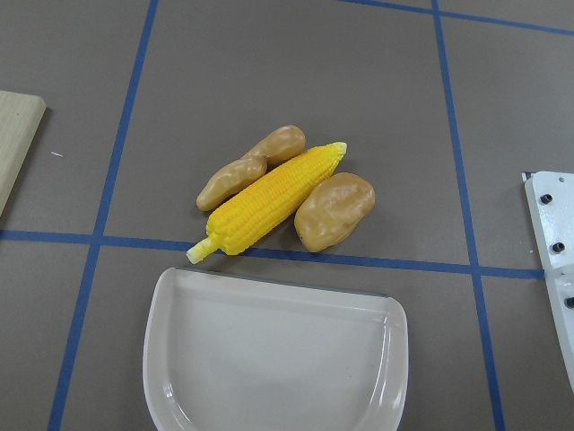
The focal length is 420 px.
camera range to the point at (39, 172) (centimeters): 43.5
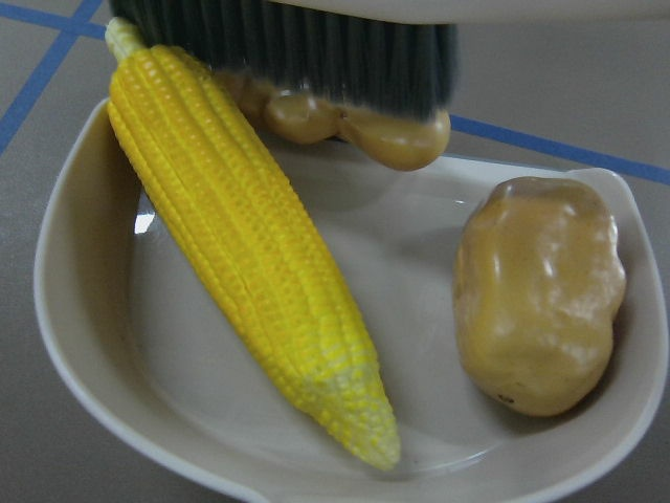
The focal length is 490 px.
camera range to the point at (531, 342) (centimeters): 16.4
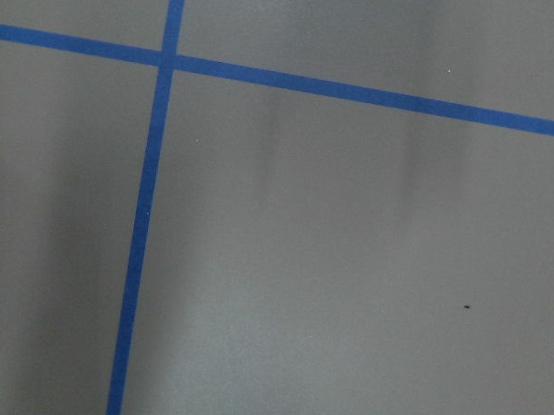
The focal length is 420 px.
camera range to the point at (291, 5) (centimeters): 28.1
